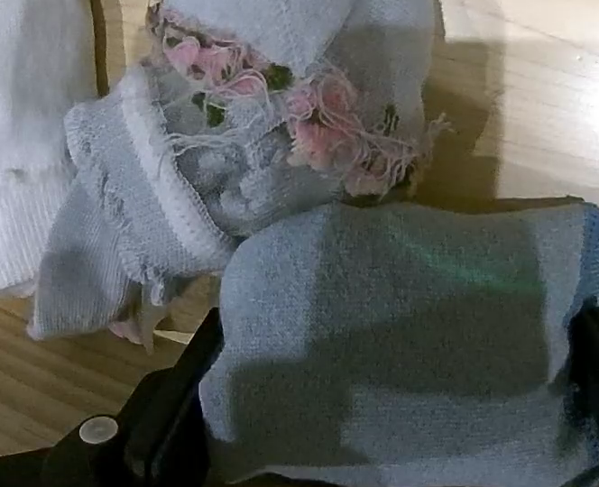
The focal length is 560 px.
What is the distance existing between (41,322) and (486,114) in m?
0.11

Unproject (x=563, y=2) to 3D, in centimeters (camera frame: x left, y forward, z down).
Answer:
(-5.9, 10.8, -5.5)

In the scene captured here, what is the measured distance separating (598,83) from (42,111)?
133mm

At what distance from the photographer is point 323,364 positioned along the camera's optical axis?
9.3cm

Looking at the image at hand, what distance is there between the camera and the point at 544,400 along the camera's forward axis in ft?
0.29

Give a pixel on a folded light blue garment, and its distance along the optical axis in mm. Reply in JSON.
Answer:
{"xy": [412, 345], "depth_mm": 92}

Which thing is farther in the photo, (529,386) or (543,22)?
(543,22)

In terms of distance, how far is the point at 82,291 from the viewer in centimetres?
11.7

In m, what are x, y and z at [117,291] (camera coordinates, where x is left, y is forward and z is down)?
(0.040, 0.117, 0.011)

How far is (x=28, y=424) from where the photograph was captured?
10.9 centimetres

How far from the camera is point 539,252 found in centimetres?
9.4

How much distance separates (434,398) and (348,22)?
7.0 cm

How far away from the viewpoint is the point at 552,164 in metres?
0.12

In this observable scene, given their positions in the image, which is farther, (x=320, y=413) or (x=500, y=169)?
(x=500, y=169)

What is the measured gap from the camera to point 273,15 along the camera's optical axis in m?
0.10

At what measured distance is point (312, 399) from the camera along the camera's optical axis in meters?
0.09

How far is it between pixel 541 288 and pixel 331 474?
50mm
